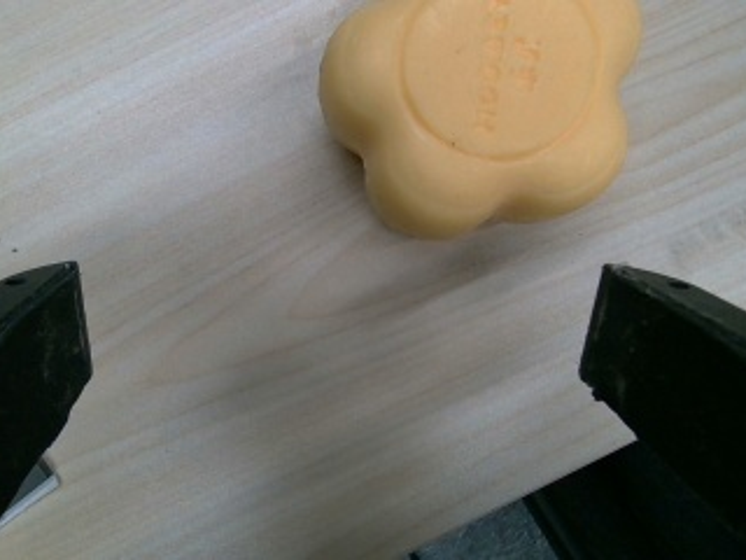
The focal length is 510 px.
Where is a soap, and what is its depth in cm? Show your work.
Location: (469, 85)
Edge pixels: (325, 119), (623, 119)
Apparent size = 623 - 325 = 298 px
True size ≈ 5.9 cm
Depth = focal length · true size / apparent size = 510 · 5.9 / 298 = 10.1 cm
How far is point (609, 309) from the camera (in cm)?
8.7
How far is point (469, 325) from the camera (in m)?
0.130
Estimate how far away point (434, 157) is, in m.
0.096
